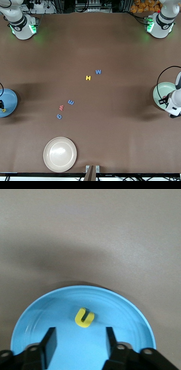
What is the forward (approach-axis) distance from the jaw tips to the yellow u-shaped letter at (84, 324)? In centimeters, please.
3.1 centimetres.

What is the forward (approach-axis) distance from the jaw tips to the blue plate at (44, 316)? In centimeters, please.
4.2 centimetres.

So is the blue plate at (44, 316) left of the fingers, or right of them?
Looks like left.

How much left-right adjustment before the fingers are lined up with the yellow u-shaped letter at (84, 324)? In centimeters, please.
About 0.3 centimetres right.

